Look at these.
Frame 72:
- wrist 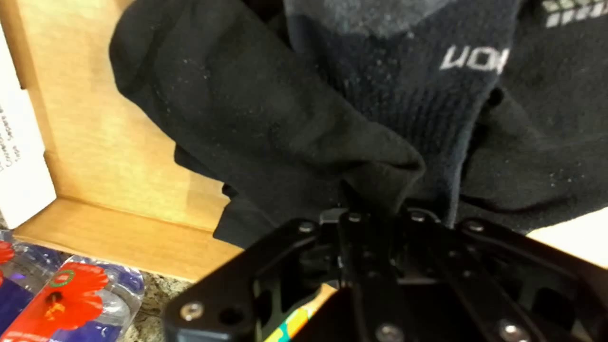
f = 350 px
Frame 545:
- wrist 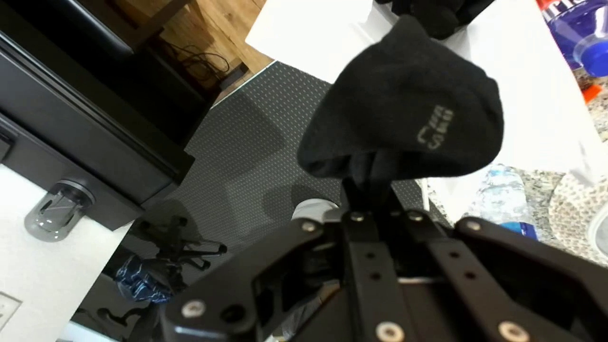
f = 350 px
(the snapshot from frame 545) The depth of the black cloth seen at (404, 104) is 125 millimetres.
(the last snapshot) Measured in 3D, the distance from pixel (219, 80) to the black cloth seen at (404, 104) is 1638 millimetres.
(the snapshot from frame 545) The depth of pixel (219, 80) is 1648 millimetres.
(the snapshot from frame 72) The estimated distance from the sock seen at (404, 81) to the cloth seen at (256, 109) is 59 millimetres.
